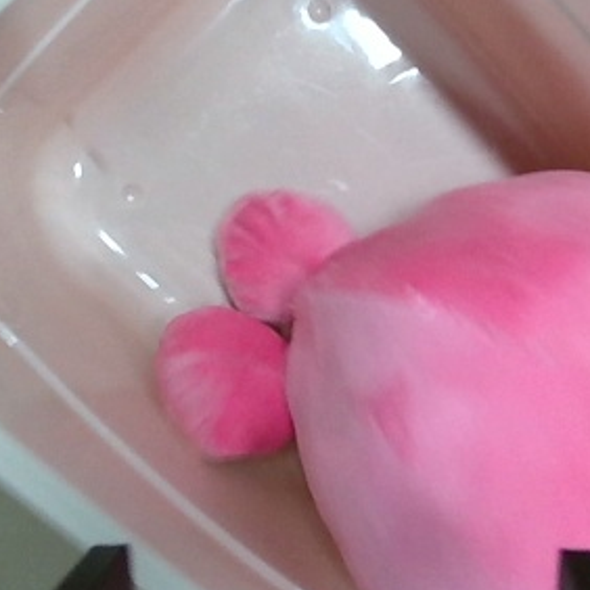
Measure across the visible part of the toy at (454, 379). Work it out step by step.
Actual size: about 16.1 cm
Edges: (349, 567), (571, 171)
Size in pixels = sqrt((571 - 349)^2 + (567 - 171)^2) = 454 px
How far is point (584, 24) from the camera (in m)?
0.272
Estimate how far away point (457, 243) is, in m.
0.268
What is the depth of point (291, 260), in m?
0.357
